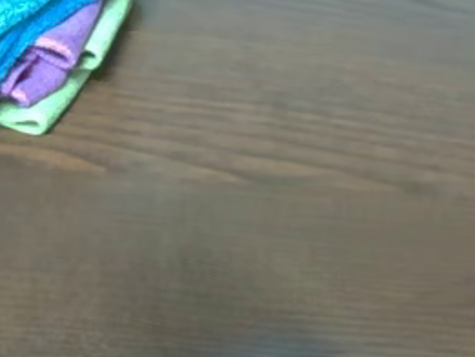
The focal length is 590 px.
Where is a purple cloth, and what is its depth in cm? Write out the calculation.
Position in the image: (37, 75)
Endpoints: (37, 38), (72, 66)
Apparent span = √((72 − 37)² + (66 − 38)²) = 45 px
Physical span ≈ 2.2 cm
Depth = focal length × physical span ÷ apparent span = 590 × 2.2 ÷ 45 = 28.8 cm
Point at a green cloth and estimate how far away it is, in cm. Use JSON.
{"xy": [33, 119], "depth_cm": 31.2}
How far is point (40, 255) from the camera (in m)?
0.266
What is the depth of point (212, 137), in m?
0.333
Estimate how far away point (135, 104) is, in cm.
34.5
